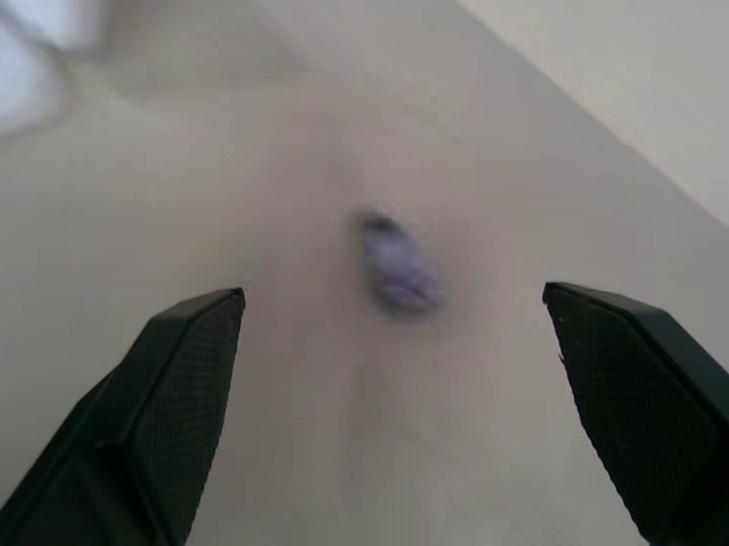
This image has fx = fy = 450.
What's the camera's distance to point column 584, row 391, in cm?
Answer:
The depth is 8.5 cm.
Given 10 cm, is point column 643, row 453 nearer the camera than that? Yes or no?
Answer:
yes
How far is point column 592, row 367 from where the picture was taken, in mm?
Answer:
Roughly 82 mm from the viewpoint.
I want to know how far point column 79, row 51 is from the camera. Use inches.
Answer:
Point column 79, row 51 sits about 7.7 in away.
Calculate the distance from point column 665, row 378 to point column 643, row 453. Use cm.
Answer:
They're about 1.4 cm apart.
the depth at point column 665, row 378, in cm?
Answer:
6.3 cm.
